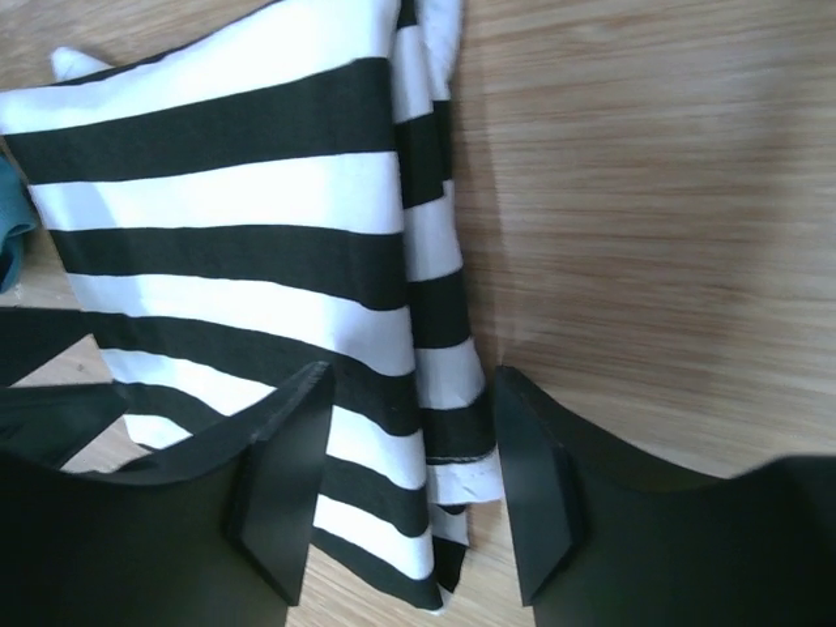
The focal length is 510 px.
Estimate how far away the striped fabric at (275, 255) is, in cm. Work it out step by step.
Physical size: about 18.7 cm
Edges: (203, 39), (387, 592)
Apparent size = sqrt((387 - 203)^2 + (592 - 39)^2) = 583 px
Distance = focal length * physical size / apparent size = 510 * 18.7 / 583 = 16.4 cm
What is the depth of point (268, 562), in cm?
8.5
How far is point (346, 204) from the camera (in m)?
0.129
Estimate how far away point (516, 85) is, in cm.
11.8
